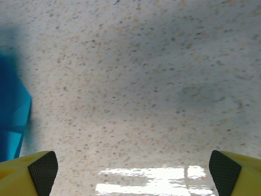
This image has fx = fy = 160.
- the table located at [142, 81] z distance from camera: 5.6 in
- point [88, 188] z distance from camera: 6.5 in
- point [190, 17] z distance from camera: 5.0 in
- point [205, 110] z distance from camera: 4.9 in
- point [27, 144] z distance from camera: 7.7 in
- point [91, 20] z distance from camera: 6.3 in
